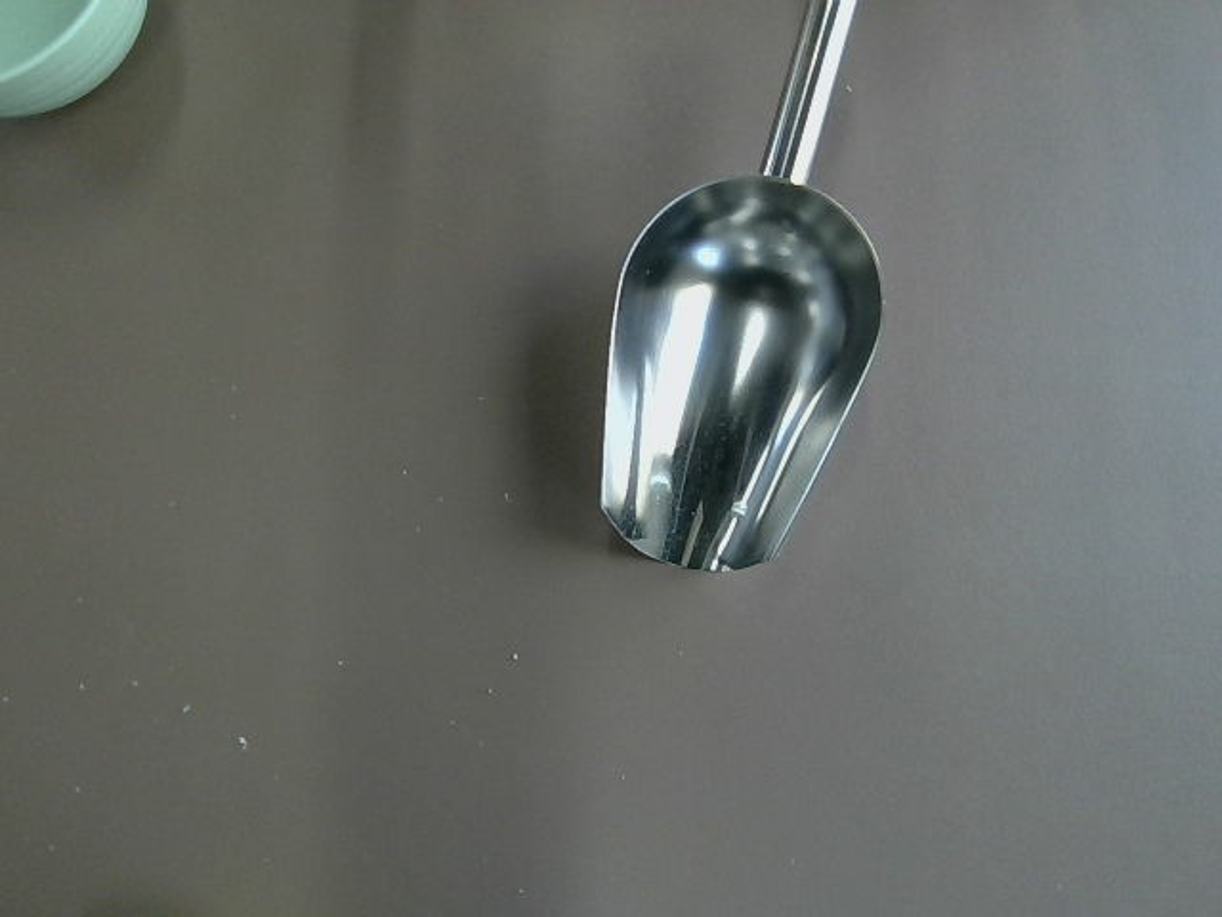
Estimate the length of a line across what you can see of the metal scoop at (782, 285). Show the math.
Physical size ≈ 9.4 cm
Edge pixels: (624, 270), (880, 295)
Apparent size = √((880 − 624)² + (295 − 270)²) = 257 px
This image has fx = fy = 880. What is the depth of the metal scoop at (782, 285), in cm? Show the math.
Depth = focal length × physical size ÷ apparent size = 880 × 9.4 ÷ 257 = 32.2 cm
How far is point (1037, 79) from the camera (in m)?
0.373
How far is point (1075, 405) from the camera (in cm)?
35.1
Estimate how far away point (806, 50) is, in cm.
32.5
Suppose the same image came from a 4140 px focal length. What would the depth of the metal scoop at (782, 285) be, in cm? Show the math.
Depth = focal length × physical size ÷ apparent size = 4140 × 9.4 ÷ 257 = 151.4 cm
